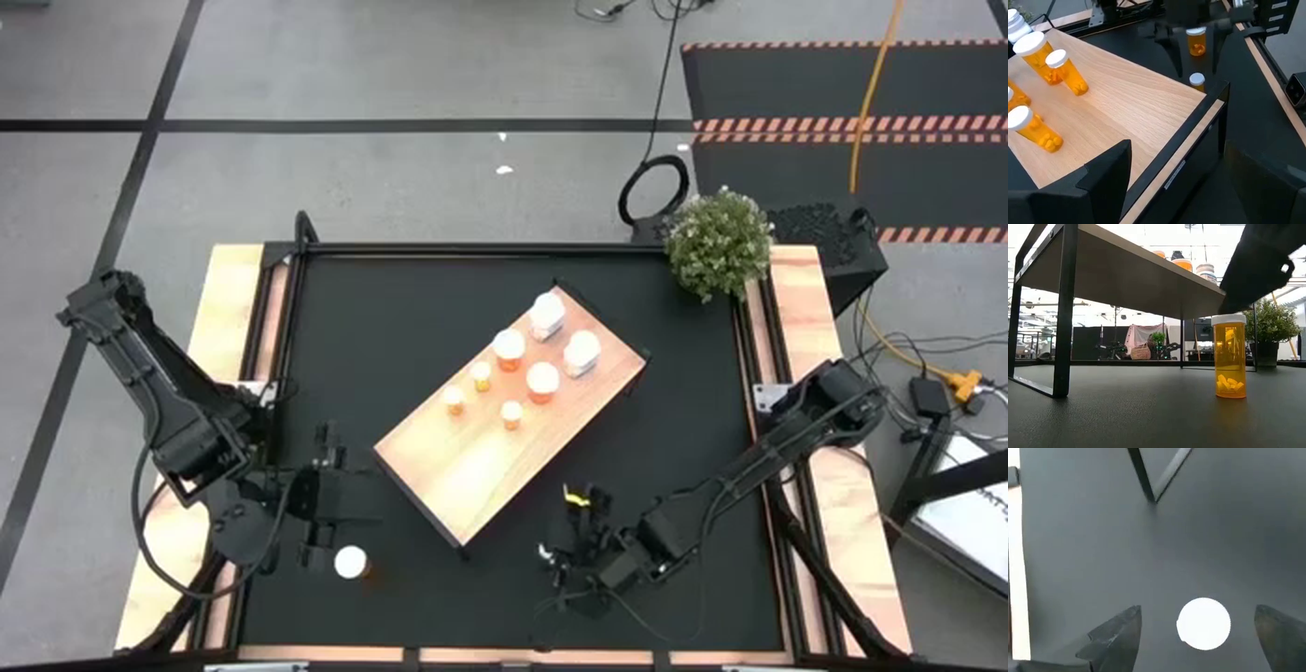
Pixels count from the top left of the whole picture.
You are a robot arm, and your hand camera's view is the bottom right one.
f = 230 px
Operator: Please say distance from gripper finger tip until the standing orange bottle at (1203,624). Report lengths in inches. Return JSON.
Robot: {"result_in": 0.4}
